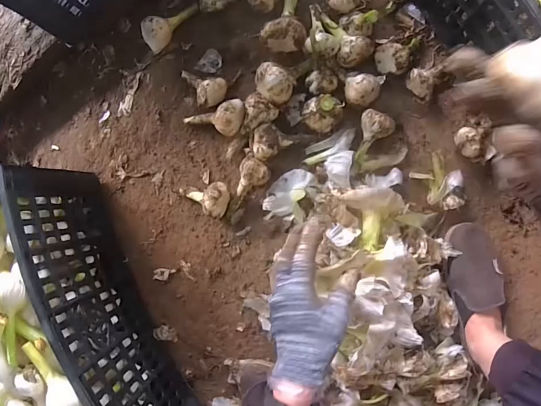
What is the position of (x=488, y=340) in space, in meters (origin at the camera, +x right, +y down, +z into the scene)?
(0.287, 0.183, 0.384)

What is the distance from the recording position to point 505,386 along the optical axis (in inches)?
11.06

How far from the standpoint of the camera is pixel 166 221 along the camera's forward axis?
21.33 inches

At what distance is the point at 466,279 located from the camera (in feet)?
1.432

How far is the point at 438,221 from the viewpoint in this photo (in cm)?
48.4

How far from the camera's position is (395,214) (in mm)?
448

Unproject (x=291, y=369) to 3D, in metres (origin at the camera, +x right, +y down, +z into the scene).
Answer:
(0.014, 0.155, 0.310)

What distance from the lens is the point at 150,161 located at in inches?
21.55

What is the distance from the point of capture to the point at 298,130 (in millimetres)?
524

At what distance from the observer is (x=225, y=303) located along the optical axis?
0.526 m

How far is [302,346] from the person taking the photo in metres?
0.306
